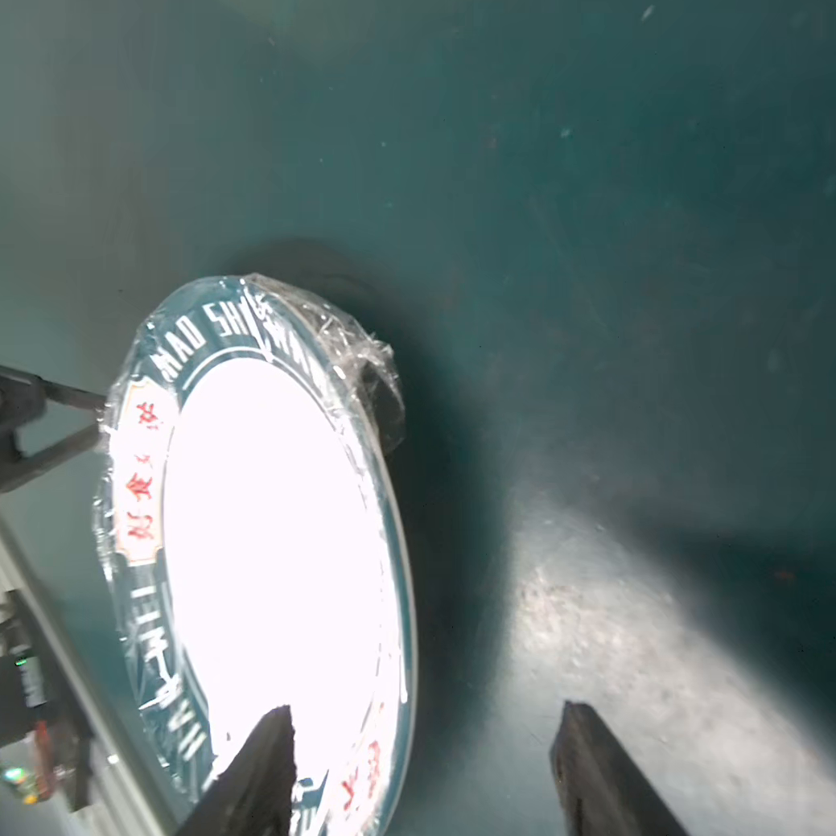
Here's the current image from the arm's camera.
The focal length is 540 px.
- What's the spacing between the jaw tips and the plastic wrap at pixel <248, 496>?
- 140 millimeters
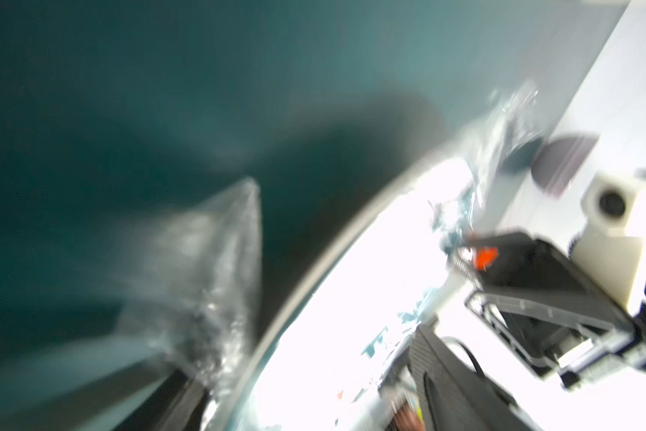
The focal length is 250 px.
- What's the spacing between the jaw tips and the plastic wrap at pixel <200, 332>?
- 43 millimeters
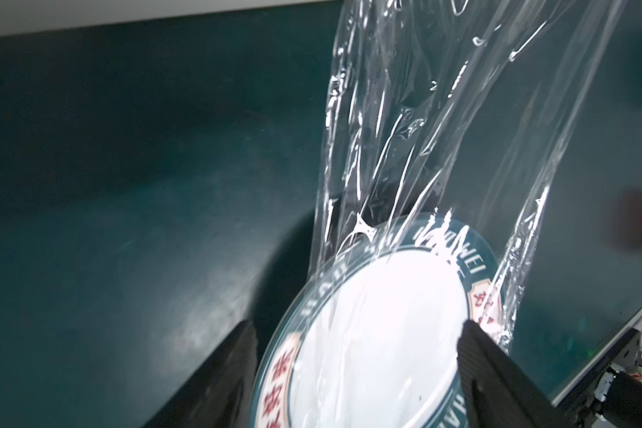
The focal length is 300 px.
- What's the spacing between the jaw tips and the plastic wrap at pixel <449, 247>?
- 134 millimeters
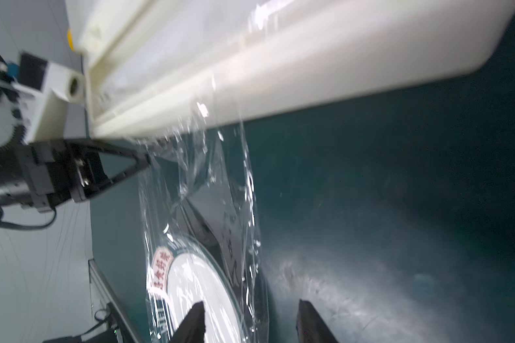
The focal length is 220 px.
- What's the spacing between the jaw tips and the plastic wrap at pixel <200, 276>?
- 165 millimeters
